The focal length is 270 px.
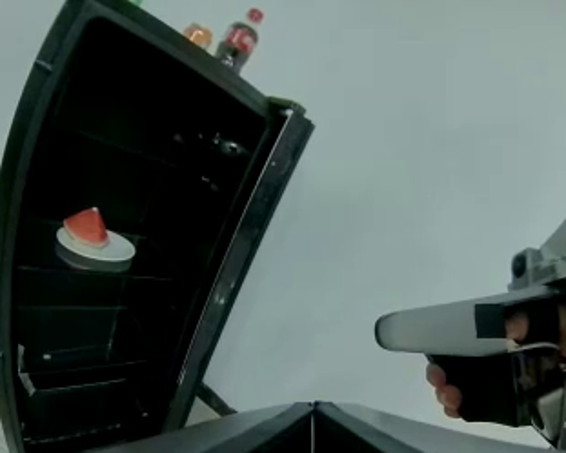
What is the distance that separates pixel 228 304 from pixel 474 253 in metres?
0.647

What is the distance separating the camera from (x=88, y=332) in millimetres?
689

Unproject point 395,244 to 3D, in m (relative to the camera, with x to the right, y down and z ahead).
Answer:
(0.320, 0.047, 0.740)

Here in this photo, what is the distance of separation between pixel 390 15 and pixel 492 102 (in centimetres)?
44.6

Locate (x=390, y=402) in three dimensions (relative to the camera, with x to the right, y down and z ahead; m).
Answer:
(0.328, 0.548, 0.707)

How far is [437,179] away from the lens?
2.299 ft

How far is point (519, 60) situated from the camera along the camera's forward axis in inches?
23.86

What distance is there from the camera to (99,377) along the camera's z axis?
63.3 cm

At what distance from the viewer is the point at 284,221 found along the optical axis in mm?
893

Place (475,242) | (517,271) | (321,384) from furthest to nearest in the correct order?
(321,384) → (475,242) → (517,271)

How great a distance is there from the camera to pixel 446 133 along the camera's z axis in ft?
2.280

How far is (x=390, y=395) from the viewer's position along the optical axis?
0.708m

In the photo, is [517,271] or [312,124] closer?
[517,271]

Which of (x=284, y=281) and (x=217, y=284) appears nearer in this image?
(x=217, y=284)

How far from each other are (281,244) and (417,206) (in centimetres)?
43.7

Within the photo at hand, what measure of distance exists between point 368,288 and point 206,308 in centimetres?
47.0

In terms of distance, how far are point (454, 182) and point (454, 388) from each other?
68.4 centimetres

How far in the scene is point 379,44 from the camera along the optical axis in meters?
0.793

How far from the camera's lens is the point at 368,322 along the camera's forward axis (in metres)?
0.758

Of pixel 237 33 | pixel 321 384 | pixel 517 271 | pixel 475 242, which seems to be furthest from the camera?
pixel 321 384

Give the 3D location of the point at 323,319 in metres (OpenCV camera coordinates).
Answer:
(0.123, 0.290, 0.820)

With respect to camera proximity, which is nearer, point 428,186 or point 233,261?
point 233,261

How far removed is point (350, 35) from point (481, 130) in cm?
52.8
